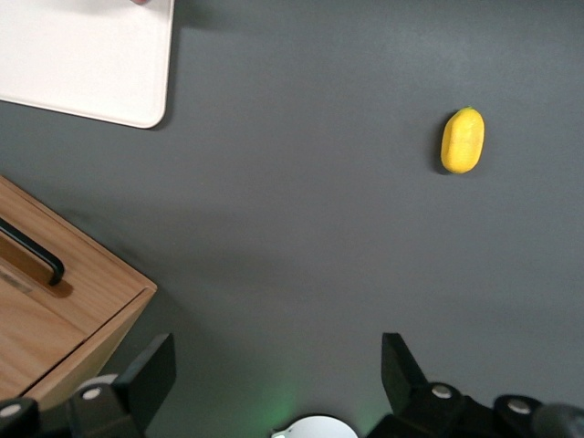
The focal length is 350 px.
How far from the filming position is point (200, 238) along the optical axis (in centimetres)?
56.8

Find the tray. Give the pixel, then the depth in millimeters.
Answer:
(92, 64), 500 millimeters

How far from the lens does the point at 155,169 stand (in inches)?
21.27

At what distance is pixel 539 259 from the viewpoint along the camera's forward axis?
1.774 ft

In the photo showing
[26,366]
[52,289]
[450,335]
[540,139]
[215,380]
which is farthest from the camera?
[215,380]

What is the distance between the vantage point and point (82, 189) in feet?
1.83

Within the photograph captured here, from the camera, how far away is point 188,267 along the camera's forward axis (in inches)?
22.99

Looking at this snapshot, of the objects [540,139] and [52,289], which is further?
[540,139]

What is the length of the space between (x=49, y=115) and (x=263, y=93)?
329 millimetres

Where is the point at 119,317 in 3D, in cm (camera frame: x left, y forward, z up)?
(24.7, 48.6, -13.6)

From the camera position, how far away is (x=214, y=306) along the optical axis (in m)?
0.60

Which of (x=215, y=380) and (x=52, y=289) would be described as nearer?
(x=52, y=289)

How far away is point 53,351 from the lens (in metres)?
0.39

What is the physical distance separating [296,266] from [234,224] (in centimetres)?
12.0

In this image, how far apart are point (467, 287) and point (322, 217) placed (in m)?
0.26

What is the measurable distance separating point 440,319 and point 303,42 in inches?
18.88

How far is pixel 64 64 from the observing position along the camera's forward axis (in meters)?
0.50

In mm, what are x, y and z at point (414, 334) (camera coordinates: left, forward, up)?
(-200, 591, -195)
